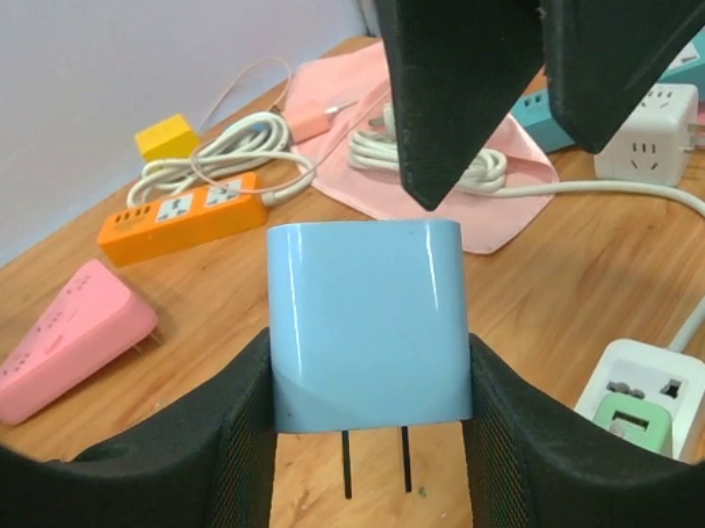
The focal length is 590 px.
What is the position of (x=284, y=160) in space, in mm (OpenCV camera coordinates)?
(-70, -108, 622)

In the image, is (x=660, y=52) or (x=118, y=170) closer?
(x=660, y=52)

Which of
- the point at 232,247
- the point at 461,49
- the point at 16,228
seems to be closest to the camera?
the point at 461,49

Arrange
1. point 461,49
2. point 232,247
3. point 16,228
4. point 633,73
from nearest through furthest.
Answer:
point 633,73
point 461,49
point 232,247
point 16,228

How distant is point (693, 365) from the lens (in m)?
0.27

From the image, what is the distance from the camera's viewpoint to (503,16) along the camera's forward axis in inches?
7.23

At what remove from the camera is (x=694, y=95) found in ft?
1.29

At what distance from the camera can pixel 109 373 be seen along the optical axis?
45.2cm

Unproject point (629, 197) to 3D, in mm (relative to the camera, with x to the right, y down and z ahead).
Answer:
(200, -48, 413)

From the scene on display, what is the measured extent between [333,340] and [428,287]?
0.02 m

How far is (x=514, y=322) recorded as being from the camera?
36.3 centimetres

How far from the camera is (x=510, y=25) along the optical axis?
0.606 ft

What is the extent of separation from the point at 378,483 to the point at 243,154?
399mm

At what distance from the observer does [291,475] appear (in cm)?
33.2

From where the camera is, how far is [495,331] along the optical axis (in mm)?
363

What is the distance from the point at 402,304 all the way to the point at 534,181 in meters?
0.37

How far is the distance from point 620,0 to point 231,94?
2.394 feet

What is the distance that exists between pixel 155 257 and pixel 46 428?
184mm

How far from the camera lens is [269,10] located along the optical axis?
30.69 inches

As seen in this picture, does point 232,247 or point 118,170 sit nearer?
point 232,247

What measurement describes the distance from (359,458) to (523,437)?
10.22 inches

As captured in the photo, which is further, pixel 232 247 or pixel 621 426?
pixel 232 247

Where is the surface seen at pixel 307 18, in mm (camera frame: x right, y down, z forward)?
(-61, -341, 821)
